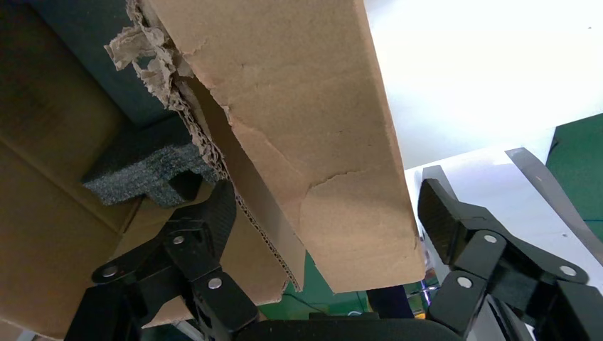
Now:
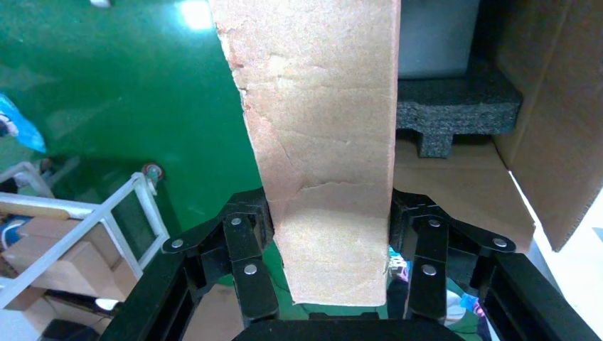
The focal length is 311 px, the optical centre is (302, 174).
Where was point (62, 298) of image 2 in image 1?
out of view
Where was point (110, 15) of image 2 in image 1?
out of view
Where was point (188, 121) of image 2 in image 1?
hidden
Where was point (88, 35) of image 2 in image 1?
out of view
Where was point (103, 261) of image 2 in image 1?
out of view
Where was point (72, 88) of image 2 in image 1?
out of view
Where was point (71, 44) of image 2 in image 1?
out of view
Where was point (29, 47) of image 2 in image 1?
out of view
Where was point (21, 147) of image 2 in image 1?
out of view
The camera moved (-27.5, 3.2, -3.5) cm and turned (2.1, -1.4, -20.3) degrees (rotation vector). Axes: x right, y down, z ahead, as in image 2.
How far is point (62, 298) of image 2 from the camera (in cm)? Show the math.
Same point in image 1: out of view, so can't triangulate
Depth by eye ≈ 157.2 cm
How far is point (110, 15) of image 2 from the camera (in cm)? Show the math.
Same point in image 1: out of view, so can't triangulate
Depth by eye ≈ 119.7 cm
